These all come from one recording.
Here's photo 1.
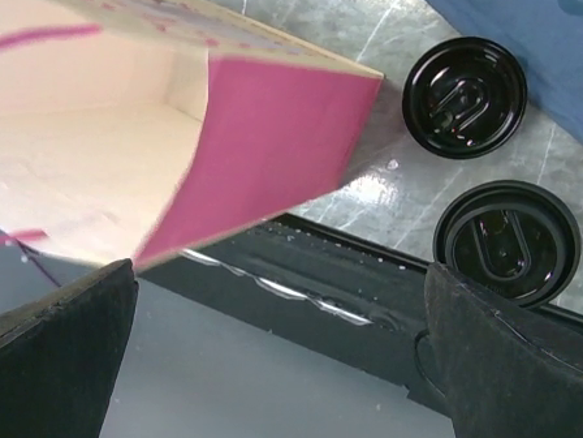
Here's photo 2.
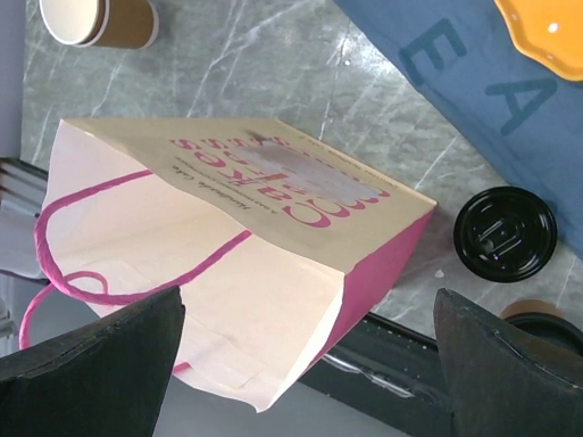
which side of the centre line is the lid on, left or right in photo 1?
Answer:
Right.
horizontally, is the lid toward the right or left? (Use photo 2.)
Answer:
Right.
